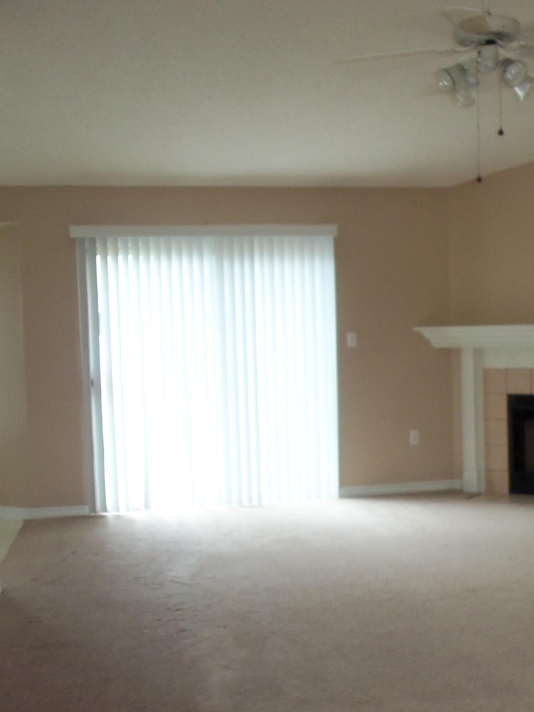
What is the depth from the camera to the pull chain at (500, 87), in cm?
419.0
